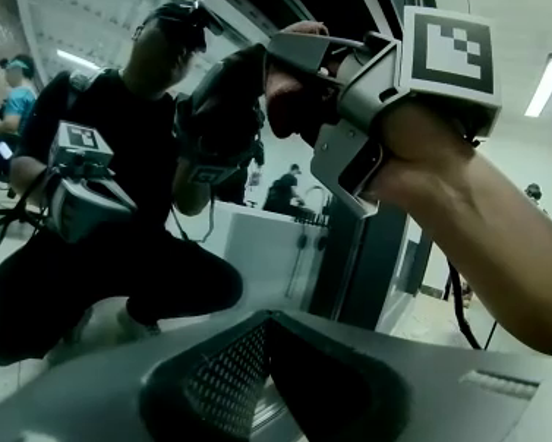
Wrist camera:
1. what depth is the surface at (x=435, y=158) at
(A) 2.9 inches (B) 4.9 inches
B
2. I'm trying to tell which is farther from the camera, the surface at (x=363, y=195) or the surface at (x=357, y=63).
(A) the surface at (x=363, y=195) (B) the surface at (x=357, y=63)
A
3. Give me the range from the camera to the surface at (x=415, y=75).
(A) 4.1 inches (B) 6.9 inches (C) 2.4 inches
A
